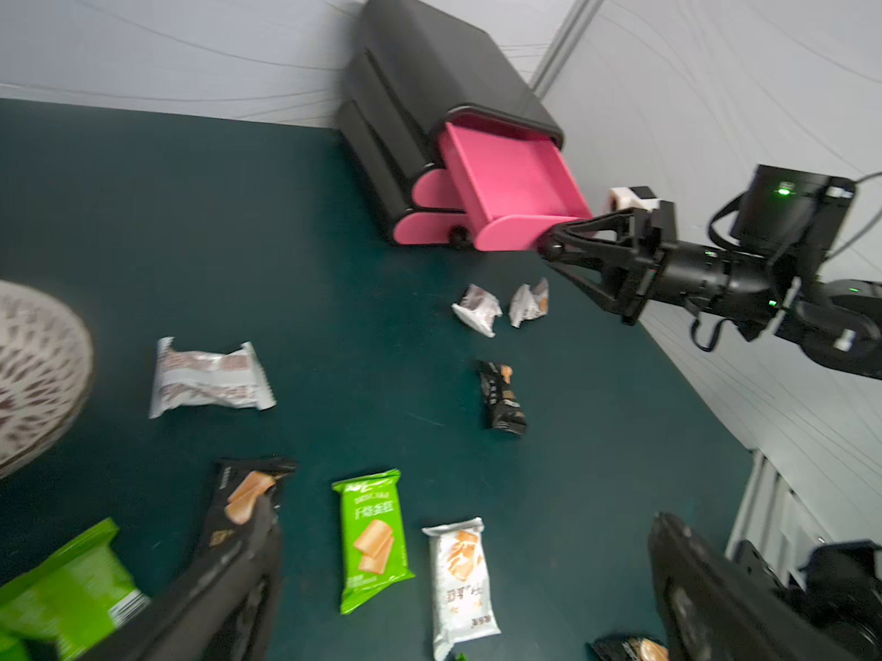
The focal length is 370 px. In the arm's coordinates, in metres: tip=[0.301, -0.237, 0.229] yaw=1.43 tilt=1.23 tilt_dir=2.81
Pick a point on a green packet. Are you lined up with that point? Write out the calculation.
Green packet: pixel (56, 599)
Spot straight below the gripper: (309, 611)
Gap right in the picture ~ -0.120 m
Gap up in the picture ~ -0.003 m
Picture right, in the arm's axes = (cos(yaw), sin(yaw)) = (cos(1.43), sin(1.43)) = (0.140, 0.990)
Picture up, in the arm's axes = (-sin(yaw), cos(yaw)) = (-0.990, 0.140)
Move = gap right * picture right + gap up * picture up = -0.120 * (0.140, 0.990) + (-0.003) * (-0.990, 0.140) = (-0.014, -0.119) m
New position = tip + move = (0.301, -0.237) + (-0.014, -0.119) = (0.287, -0.356) m
Distance to move = sqrt((-0.014)**2 + (-0.119)**2) = 0.120 m
Lined up (within 0.02 m)? 0.120 >= 0.02, so no
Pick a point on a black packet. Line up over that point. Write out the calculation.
Black packet: pixel (239, 496)
Spot straight below the gripper: (309, 611)
Gap right in the picture ~ -0.061 m
Gap up in the picture ~ 0.054 m
Picture right, in the arm's axes = (cos(yaw), sin(yaw)) = (cos(1.43), sin(1.43)) = (0.140, 0.990)
Picture up, in the arm's axes = (-sin(yaw), cos(yaw)) = (-0.990, 0.140)
Move = gap right * picture right + gap up * picture up = -0.061 * (0.140, 0.990) + 0.054 * (-0.990, 0.140) = (-0.062, -0.053) m
New position = tip + move = (0.301, -0.237) + (-0.062, -0.053) = (0.239, -0.290) m
Distance to move = sqrt((-0.062)**2 + (-0.053)**2) = 0.082 m
Lined up before moving (within 0.02 m)? 0.082 >= 0.02, so no
